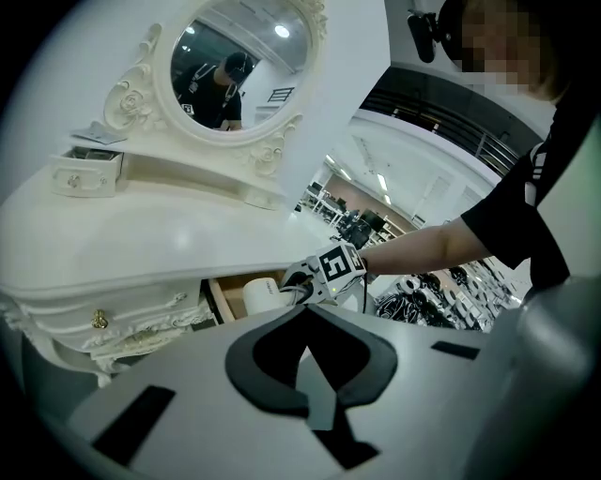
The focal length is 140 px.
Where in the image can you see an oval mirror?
(236, 65)

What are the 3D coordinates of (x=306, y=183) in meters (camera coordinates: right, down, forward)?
(0.028, -0.339, 0.848)

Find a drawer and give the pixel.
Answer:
[87, 169]

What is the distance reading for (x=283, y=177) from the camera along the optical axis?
69.3cm

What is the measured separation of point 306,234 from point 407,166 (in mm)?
3598

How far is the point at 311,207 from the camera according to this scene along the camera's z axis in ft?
15.296

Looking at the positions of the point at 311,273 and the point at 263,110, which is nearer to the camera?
the point at 311,273

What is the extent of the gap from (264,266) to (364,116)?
3.495 m

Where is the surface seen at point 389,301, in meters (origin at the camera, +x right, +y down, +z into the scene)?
(1.253, 0.923, 1.746)

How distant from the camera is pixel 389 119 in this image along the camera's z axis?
77.25 inches

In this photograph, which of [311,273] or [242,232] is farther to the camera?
[242,232]

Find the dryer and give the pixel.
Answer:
[265, 294]

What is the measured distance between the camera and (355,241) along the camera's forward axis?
9.864 ft

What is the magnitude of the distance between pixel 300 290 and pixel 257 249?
5.44 inches

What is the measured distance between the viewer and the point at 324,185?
15.106 feet

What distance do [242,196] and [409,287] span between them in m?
2.789

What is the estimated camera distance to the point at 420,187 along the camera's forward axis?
295.0 cm

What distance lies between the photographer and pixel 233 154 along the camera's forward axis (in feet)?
1.487

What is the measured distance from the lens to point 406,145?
1.943 m

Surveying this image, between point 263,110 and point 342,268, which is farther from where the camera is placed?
point 263,110
